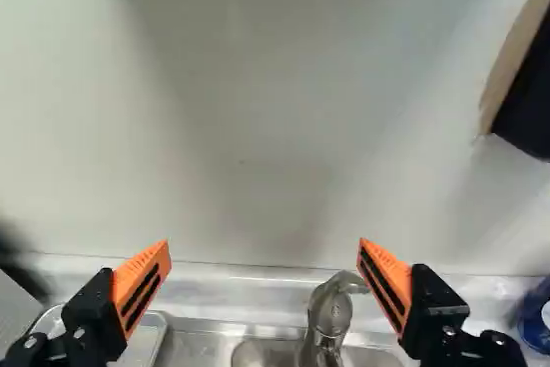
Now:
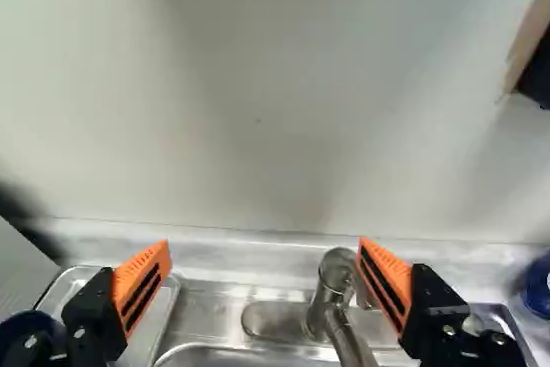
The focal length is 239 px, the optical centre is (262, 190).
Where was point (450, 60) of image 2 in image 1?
[424, 106]
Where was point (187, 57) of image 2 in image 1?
[173, 104]
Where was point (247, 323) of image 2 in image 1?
[236, 366]
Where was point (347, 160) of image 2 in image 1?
[333, 197]
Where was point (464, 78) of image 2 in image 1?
[439, 122]
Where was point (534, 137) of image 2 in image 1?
[513, 174]
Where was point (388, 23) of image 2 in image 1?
[363, 75]
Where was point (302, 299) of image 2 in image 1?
[295, 336]
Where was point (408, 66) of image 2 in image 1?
[385, 112]
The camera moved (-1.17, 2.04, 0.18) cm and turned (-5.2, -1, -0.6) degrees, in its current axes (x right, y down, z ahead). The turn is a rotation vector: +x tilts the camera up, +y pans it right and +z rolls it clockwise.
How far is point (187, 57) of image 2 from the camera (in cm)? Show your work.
Same point in image 1: (173, 104)
Lens distortion: small
With the camera's turn undone = (173, 104) rotated by (5.2, 1, 0.6) degrees = (175, 78)
Disparity in y = 78 − 57 = 21 px
Pixels from centre = 78 − 190 = -112 px
Depth = (focal length × move down − pixels from centre × move ahead) / disparity = (239 × 2.04 − (-112) × 0.18) / 21 = (487.56 − (-20.16)) / 21 = 507.72 / 21 = 24.2 cm
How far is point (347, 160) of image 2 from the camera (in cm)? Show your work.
Same point in image 1: (333, 197)
Lens distortion: small
With the camera's turn undone = (333, 197) rotated by (5.2, 1, 0.6) degrees = (338, 176)
Disparity in y = 176 − 160 = 16 px
Pixels from centre = 176 − 190 = -14 px
Depth = (focal length × move down − pixels from centre × move ahead) / disparity = (239 × 2.04 − (-14) × 0.18) / 16 = (487.56 − (-2.52)) / 16 = 490.08 / 16 = 30.6 cm
